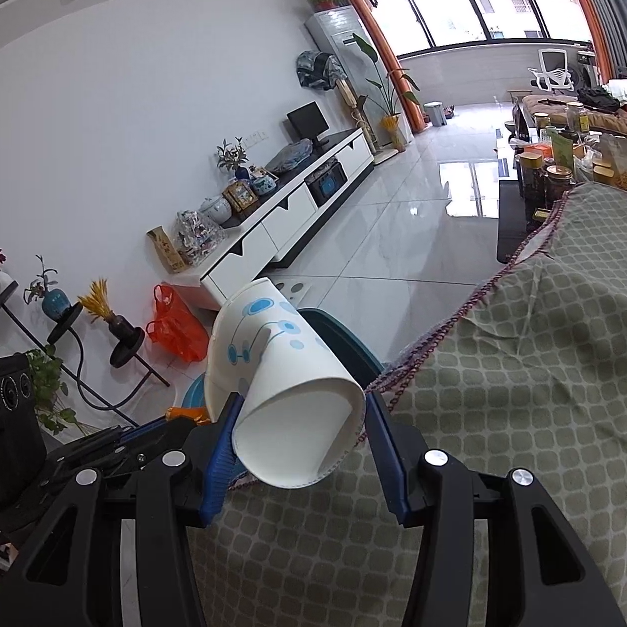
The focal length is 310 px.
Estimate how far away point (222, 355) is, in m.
0.14
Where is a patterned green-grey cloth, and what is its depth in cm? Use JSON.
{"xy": [511, 377], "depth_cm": 11.2}
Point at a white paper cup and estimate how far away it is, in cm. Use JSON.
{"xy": [300, 420], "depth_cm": 11.1}
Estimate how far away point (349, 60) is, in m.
2.00
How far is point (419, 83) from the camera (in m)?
2.92
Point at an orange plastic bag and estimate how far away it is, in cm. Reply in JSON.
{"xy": [175, 330], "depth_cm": 134.5}
